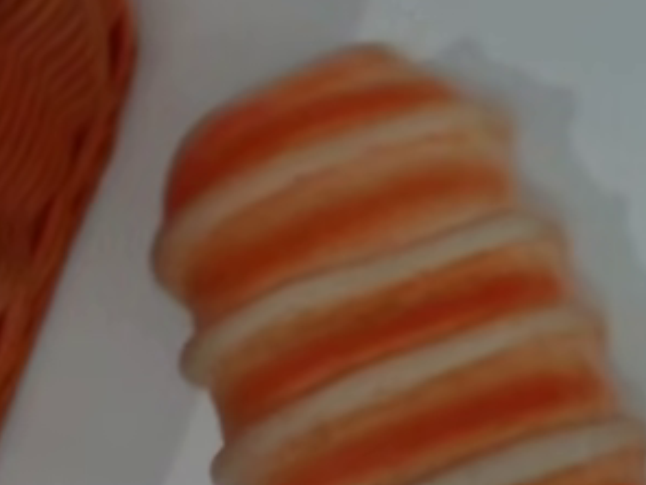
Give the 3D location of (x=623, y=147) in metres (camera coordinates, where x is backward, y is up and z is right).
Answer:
(-0.245, 0.017, 0.055)

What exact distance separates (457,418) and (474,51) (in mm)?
77

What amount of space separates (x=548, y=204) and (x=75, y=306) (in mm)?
104

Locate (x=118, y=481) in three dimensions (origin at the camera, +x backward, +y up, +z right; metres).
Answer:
(-0.272, -0.050, -0.042)

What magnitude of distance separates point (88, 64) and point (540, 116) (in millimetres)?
87

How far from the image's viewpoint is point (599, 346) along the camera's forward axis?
0.234 metres

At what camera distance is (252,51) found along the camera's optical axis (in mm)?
278

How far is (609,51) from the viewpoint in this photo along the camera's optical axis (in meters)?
0.249

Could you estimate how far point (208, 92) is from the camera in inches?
11.03

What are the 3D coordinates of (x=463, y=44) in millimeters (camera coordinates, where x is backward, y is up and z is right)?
(-261, 38, 27)

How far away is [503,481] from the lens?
215mm

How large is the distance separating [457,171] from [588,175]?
0.027 m

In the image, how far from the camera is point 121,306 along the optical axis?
0.280 metres

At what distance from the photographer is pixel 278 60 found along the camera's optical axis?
275 millimetres

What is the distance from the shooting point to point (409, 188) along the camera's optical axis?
0.235m

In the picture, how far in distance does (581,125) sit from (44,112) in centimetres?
10.0

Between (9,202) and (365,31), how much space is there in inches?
3.10

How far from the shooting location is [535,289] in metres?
0.231
